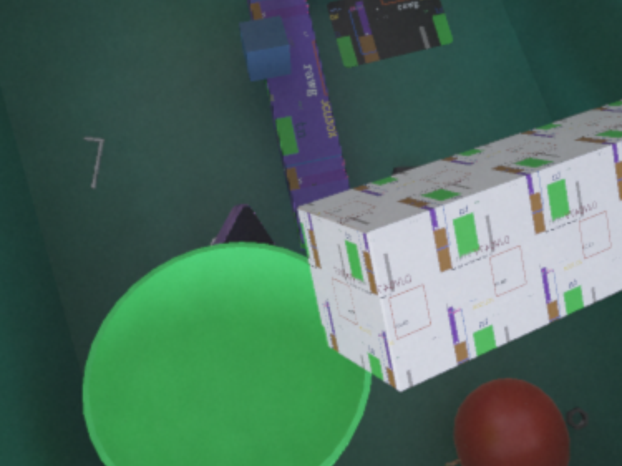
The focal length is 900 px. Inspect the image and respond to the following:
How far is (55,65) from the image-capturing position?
2.143 ft

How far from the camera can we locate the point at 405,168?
0.639 metres

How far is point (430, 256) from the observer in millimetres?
369

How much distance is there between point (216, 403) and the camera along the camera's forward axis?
1.624 ft

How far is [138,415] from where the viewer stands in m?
0.482

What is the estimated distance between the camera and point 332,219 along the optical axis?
383mm

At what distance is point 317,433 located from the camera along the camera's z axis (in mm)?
474

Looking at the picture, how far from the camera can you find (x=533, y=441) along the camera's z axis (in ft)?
1.793

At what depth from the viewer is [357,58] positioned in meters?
0.659
